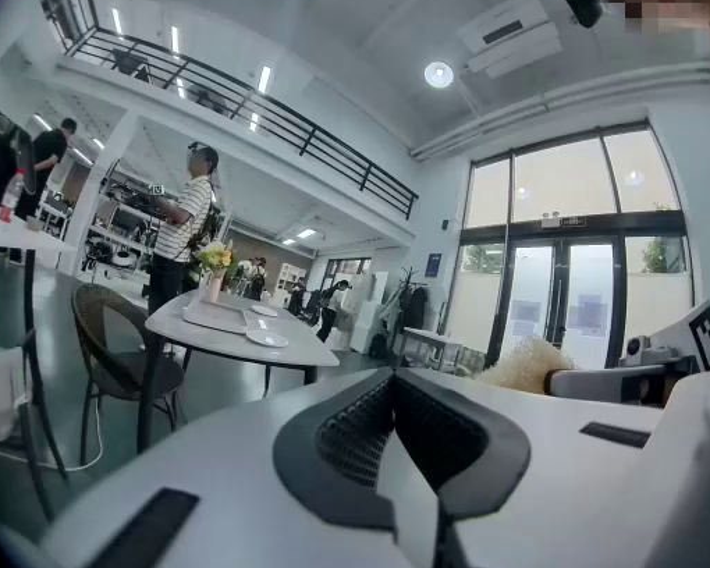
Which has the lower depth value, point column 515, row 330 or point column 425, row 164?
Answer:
point column 515, row 330
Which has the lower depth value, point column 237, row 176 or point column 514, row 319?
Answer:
point column 514, row 319
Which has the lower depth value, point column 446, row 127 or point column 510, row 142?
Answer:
point column 510, row 142
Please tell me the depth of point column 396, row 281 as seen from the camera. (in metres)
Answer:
4.03 meters
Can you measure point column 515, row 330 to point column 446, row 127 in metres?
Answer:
4.20 meters
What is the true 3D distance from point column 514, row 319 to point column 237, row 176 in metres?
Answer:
4.98 meters
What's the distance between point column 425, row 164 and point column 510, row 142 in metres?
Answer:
2.07 meters
